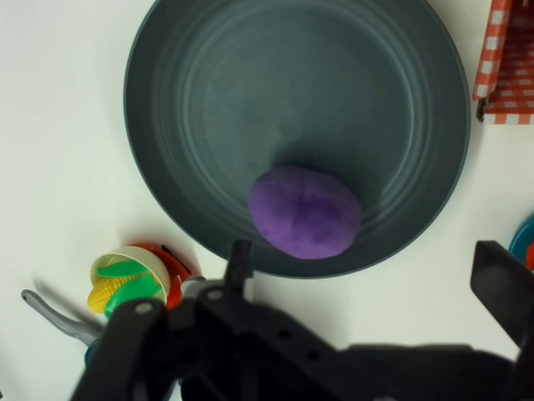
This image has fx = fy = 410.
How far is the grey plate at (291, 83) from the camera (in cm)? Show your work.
Physical span ≈ 25.6 cm
Edge pixels: (128, 139), (469, 139)
Span in the image = 469 − 128 = 341 px
Depth = focal length × physical span ÷ span in the image = 410 × 25.6 ÷ 341 = 30.8 cm
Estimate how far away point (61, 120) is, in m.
0.38
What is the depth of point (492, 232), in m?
0.33
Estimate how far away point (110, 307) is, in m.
0.39
